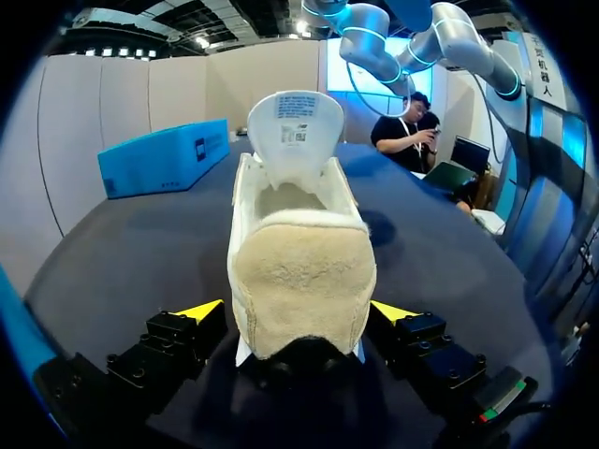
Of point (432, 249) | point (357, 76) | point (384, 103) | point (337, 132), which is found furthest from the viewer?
point (384, 103)

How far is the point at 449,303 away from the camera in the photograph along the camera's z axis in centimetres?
15.8

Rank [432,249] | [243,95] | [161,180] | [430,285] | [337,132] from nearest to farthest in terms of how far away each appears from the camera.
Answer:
1. [337,132]
2. [430,285]
3. [432,249]
4. [161,180]
5. [243,95]

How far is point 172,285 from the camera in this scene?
17.5 centimetres

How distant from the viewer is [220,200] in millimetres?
342

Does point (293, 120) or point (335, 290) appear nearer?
point (335, 290)

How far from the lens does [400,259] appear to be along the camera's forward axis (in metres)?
0.221

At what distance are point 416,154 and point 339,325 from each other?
5.001ft

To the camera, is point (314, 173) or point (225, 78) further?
point (225, 78)

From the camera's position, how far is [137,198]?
1.183ft

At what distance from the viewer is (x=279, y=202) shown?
0.698ft

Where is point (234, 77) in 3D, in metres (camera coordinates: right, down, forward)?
(-0.790, -1.912, 1.849)

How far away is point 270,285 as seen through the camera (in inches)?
2.38

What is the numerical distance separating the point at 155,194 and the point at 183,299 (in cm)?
35.0

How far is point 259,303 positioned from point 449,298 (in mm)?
215

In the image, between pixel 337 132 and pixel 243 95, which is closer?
pixel 337 132

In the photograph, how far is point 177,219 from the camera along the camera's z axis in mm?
285

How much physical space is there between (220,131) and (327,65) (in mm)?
1818

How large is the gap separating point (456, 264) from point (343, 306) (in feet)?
0.835

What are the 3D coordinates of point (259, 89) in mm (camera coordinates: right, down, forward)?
(-457, -1703, 1938)

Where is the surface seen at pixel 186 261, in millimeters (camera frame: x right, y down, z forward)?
(-131, 38, 207)

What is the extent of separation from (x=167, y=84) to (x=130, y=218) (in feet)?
8.182

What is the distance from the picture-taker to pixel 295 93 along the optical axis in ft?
0.417
